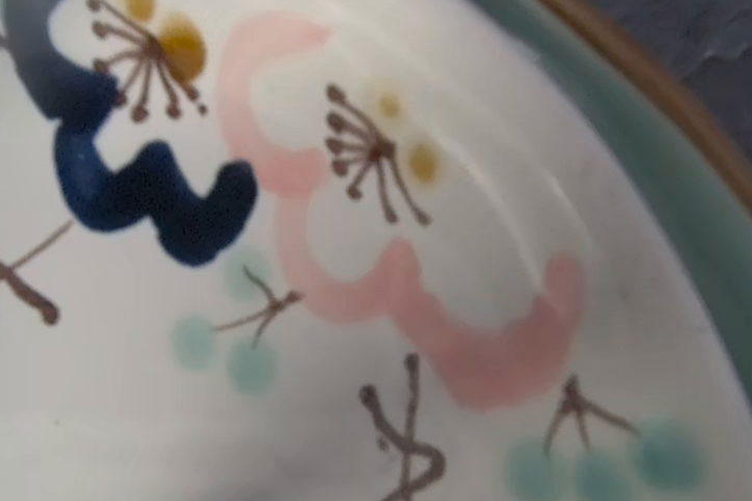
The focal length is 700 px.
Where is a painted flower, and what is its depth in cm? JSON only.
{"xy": [371, 159], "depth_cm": 8.4}
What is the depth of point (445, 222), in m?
0.081
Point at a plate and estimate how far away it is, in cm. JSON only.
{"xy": [114, 297], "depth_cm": 10.3}
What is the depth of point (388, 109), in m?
0.080
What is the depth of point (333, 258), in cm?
9.0
